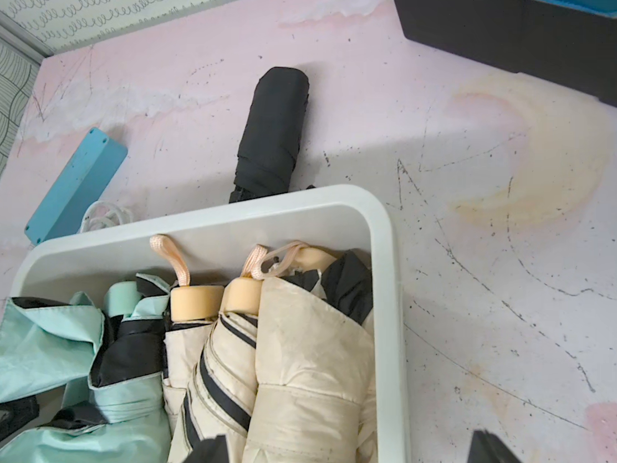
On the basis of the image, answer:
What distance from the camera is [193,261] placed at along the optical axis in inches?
11.37

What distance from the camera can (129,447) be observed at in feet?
0.827

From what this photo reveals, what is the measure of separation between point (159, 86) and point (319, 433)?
0.513 m

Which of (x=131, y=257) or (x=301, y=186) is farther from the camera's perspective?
(x=301, y=186)

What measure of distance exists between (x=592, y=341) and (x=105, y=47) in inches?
30.12

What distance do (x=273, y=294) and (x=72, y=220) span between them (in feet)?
1.356

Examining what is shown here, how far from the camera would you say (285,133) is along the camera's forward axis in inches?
15.16

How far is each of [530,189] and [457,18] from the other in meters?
0.153

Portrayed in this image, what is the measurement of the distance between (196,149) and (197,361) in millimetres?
286

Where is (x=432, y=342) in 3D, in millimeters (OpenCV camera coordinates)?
(102, 85, 295)

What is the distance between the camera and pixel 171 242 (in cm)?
25.9

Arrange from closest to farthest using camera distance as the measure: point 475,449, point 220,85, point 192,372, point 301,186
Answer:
point 475,449
point 192,372
point 301,186
point 220,85

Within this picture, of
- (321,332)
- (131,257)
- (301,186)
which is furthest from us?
(301,186)

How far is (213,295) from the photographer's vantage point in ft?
0.976

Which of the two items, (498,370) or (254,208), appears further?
(498,370)

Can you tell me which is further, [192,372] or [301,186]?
[301,186]

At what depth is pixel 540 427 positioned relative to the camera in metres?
0.245

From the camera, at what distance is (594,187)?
27.8 centimetres

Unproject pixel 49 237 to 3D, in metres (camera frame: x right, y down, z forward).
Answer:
(-0.328, 0.008, 0.510)

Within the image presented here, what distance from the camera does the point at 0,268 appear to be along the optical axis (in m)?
0.583

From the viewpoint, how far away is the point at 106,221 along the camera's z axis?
47.2 centimetres

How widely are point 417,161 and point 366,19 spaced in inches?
7.55

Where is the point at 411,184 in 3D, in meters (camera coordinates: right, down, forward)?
(0.099, -0.042, 0.348)
